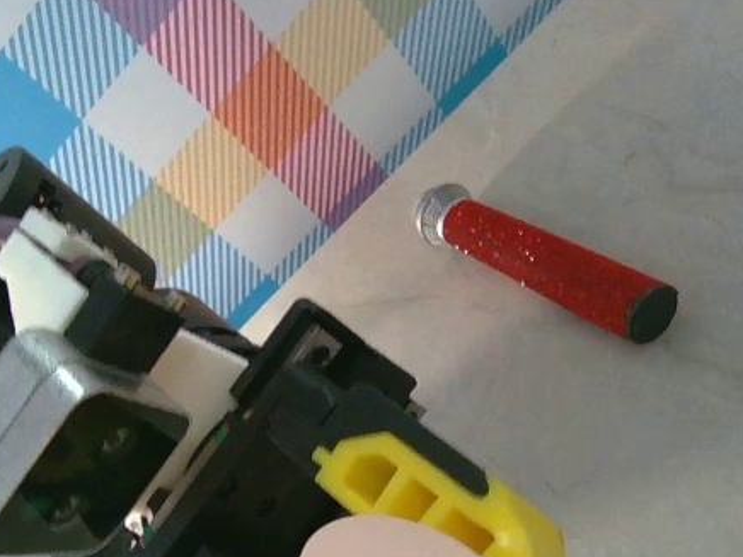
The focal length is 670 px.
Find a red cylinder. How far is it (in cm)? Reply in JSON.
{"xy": [631, 304], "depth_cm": 38.1}
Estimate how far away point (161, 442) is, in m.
0.15
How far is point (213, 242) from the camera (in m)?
0.74
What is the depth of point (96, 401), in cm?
12.4
